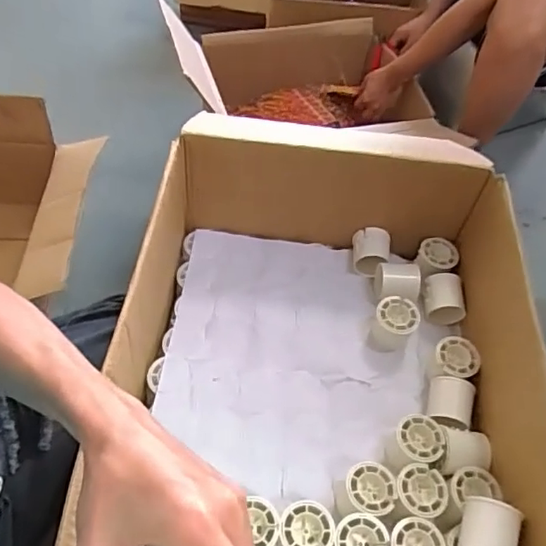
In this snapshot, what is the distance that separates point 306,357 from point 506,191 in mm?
331

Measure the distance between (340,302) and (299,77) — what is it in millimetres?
798

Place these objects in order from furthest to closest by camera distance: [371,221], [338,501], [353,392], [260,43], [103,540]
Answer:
1. [260,43]
2. [371,221]
3. [353,392]
4. [338,501]
5. [103,540]

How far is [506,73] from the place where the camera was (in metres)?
1.022

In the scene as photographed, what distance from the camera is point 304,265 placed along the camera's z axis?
819 millimetres

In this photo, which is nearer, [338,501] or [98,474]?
[98,474]

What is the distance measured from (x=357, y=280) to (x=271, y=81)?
0.779 metres

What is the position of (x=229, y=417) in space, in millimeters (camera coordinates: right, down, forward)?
(-51, 170, 665)

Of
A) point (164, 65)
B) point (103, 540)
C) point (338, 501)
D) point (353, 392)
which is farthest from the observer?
point (164, 65)

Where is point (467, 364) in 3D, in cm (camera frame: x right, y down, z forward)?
(24.1, 11.4, 69.9)

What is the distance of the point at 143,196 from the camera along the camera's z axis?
1230 mm

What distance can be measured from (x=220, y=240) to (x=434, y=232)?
0.309 meters

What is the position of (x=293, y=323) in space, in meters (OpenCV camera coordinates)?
(0.027, 0.068, 0.765)

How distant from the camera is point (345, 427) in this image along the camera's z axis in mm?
685

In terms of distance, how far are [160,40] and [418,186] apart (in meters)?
1.215

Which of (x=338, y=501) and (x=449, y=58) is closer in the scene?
(x=338, y=501)

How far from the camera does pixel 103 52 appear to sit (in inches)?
71.24

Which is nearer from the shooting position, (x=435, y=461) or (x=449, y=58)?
(x=435, y=461)

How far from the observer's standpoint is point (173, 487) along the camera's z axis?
0.289m

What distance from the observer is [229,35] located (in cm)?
128.9

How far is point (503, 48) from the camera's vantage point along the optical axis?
0.990 metres

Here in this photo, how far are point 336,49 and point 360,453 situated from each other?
100.5 centimetres

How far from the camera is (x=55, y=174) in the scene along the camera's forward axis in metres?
1.004
